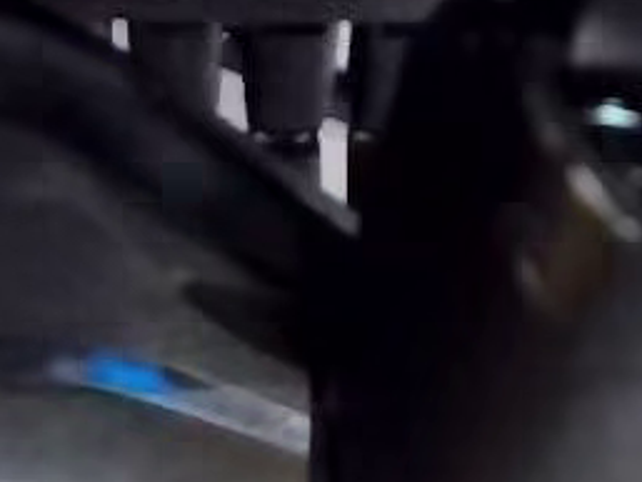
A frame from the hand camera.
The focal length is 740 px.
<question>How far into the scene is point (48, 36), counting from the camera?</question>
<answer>Its depth is about 6.6 centimeters.</answer>
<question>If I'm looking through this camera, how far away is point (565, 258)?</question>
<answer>Looks like 4.7 centimeters.</answer>
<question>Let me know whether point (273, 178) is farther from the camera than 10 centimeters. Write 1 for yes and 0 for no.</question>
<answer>0</answer>
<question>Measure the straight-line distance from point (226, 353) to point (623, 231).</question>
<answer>About 4.9 centimeters, straight-line.</answer>
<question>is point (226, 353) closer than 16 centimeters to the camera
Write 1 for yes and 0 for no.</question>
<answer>1</answer>
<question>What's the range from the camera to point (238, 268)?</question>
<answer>8.0 centimeters or so.</answer>
